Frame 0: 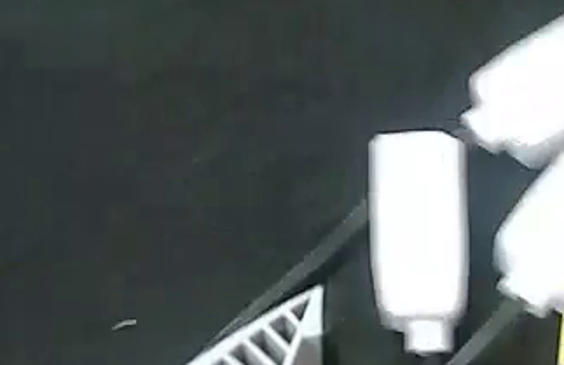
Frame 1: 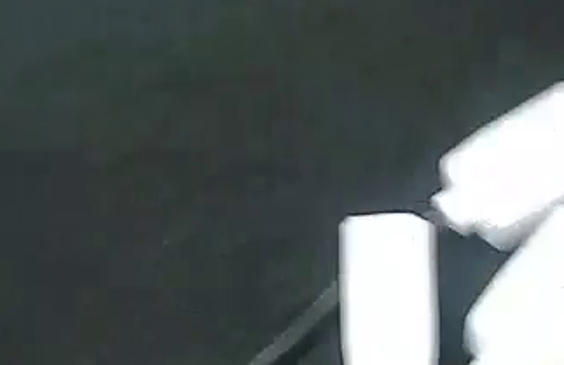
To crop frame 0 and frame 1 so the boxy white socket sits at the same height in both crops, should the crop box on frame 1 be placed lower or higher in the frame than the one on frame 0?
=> lower
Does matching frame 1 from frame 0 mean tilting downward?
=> no
